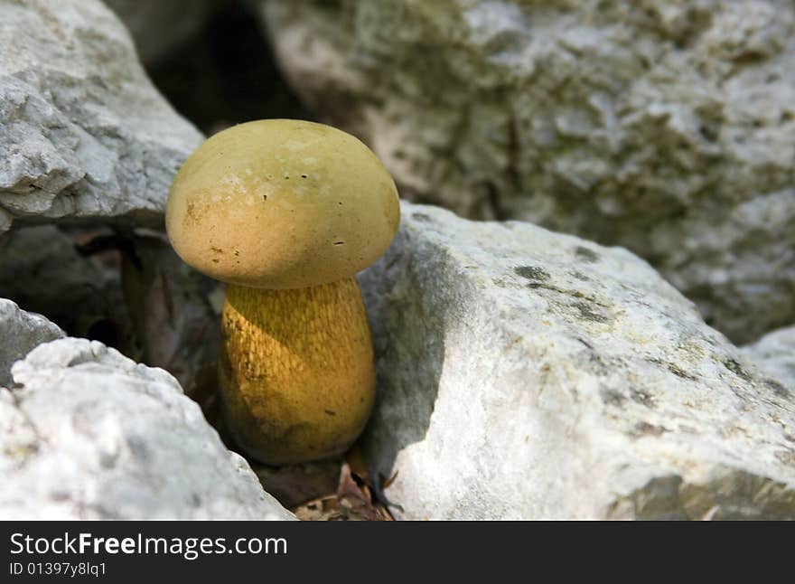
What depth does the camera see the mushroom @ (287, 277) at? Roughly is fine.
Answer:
Around 13 inches.
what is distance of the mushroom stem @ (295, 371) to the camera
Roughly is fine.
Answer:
It's about 14 inches away.
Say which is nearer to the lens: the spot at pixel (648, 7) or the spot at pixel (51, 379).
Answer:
Going with the spot at pixel (51, 379).
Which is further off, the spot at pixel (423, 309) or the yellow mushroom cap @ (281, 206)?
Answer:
The spot at pixel (423, 309).
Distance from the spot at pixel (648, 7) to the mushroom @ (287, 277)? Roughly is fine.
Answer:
Best guess: 9 inches.
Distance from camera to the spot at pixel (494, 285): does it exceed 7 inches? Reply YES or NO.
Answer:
YES.
